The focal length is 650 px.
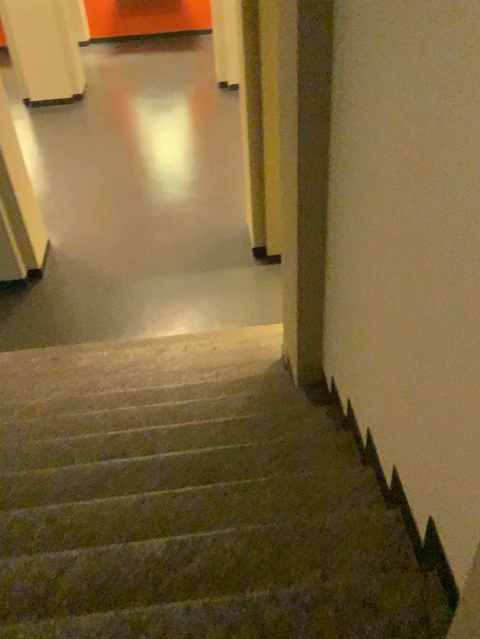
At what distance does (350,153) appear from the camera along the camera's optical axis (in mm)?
2125

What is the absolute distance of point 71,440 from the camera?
301 centimetres

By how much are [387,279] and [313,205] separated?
2.99 ft

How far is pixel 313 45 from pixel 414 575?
1751 mm

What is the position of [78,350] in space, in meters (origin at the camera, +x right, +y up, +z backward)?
(-1.19, -0.23, -4.82)

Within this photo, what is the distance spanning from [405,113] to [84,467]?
1.90m

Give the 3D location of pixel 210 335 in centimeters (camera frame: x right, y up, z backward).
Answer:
(-22, -12, -486)

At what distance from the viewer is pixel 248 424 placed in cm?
299

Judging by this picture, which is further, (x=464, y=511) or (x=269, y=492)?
(x=269, y=492)

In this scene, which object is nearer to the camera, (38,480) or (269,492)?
(269,492)

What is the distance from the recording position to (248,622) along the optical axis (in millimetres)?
1606

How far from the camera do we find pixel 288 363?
3.41 metres

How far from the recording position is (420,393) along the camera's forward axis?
65.1 inches

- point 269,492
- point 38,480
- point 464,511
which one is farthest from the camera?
point 38,480

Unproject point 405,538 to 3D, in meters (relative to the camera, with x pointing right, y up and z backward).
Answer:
(0.50, -0.66, -1.93)

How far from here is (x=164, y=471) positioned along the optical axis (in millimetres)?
2593

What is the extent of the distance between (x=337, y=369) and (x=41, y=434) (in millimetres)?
1451

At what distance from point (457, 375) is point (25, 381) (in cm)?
328

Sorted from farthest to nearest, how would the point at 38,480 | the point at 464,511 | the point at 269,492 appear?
the point at 38,480
the point at 269,492
the point at 464,511

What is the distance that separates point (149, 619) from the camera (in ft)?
5.43

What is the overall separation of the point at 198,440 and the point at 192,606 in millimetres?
1234

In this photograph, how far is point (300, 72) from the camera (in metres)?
2.34
